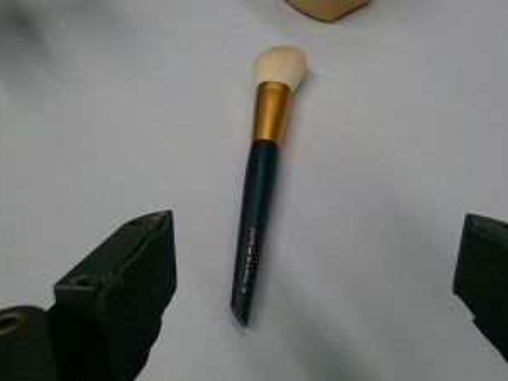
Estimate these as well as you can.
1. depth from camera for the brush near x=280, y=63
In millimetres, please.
230mm
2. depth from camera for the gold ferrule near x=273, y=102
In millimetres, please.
218mm
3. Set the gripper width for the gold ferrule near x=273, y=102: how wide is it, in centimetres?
1.9cm
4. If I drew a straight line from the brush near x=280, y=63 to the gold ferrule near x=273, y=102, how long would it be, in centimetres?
3.1cm
